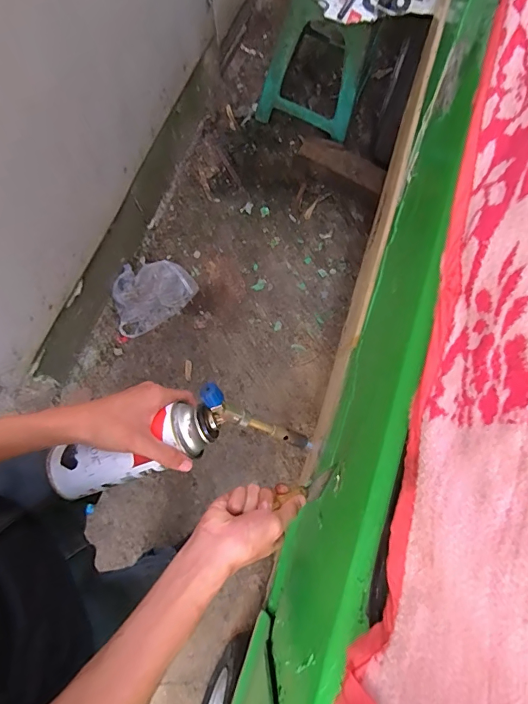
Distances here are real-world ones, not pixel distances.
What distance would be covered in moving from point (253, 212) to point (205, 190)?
18.0 centimetres

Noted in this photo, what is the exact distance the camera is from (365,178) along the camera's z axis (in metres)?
1.371

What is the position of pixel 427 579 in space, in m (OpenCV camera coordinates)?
(0.107, 0.148, 0.280)

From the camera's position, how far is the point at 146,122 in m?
1.171

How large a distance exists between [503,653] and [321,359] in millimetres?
1172

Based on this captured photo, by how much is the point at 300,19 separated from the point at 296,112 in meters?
0.295

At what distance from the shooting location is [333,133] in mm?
1412

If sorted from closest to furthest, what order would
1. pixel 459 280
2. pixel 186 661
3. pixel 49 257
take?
1. pixel 459 280
2. pixel 49 257
3. pixel 186 661

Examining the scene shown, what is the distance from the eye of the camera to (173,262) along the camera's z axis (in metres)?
1.400

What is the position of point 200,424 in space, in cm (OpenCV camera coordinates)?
(-6.6, 7.6, 45.3)

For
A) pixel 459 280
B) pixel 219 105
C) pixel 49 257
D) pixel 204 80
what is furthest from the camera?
pixel 219 105

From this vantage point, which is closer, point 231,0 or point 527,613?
point 527,613

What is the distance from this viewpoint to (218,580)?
1.335 ft

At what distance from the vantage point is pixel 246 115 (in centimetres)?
149.5

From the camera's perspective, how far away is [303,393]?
53.06 inches

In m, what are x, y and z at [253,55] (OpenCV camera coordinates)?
(-0.037, -1.046, 1.527)

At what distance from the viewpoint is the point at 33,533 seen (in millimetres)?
433

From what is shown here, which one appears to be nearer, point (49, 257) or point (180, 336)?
point (49, 257)

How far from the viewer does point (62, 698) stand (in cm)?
36.0

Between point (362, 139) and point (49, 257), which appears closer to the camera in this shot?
point (49, 257)

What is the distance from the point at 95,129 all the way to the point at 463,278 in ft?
3.171

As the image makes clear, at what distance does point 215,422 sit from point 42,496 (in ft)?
0.830

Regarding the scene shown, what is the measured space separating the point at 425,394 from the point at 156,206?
49.38 inches
